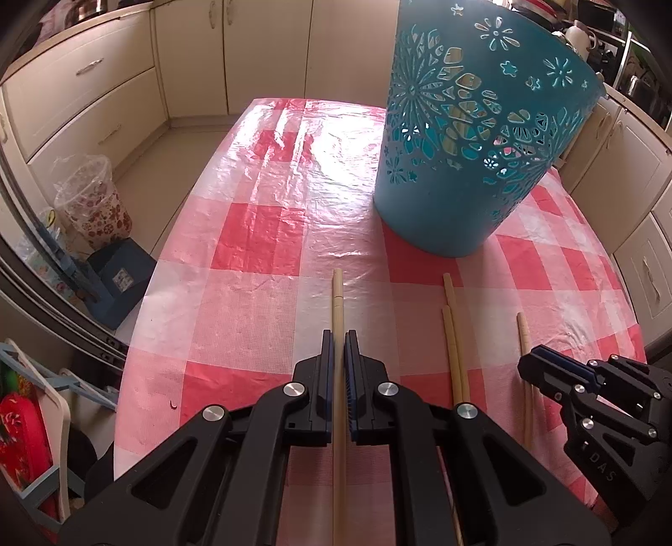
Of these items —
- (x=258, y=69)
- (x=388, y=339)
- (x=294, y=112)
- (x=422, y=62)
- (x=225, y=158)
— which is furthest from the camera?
(x=258, y=69)

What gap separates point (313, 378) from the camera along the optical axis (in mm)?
88

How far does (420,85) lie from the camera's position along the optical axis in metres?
0.10

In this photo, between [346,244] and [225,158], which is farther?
[225,158]

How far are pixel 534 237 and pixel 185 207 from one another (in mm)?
318

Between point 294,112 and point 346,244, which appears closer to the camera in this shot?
point 346,244

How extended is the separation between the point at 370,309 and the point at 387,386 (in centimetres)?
6.8

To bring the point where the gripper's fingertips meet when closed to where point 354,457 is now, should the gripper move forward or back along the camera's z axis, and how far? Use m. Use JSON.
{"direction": "back", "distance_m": 0.032}

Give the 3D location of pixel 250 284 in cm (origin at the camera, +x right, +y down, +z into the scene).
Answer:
(-4.8, 0.7, 14.3)

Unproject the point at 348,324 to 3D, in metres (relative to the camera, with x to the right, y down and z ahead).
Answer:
(0.008, 0.028, 0.138)

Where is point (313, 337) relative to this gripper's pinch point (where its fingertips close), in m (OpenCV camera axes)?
(-0.010, -0.001, 0.001)

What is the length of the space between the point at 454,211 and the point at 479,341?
82 mm

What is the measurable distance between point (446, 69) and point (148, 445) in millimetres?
224

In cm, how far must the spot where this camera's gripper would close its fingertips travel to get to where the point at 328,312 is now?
1.7

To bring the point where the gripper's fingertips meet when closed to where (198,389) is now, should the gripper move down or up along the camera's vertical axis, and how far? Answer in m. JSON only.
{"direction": "down", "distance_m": 0.022}

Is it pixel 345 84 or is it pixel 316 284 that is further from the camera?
pixel 345 84

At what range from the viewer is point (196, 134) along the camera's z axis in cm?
100.6

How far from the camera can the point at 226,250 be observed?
5.98 inches

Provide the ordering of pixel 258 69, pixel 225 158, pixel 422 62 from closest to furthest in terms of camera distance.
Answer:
pixel 422 62 → pixel 225 158 → pixel 258 69

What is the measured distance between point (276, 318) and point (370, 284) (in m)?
0.06

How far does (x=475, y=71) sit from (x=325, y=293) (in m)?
0.14

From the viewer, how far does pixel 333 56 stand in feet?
2.45

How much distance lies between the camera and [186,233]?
0.496 feet

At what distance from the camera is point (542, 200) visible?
0.25m

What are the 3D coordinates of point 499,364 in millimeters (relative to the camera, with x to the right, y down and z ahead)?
(105, 58, 133)

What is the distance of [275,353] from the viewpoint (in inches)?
4.86

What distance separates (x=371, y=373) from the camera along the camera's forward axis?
92 millimetres
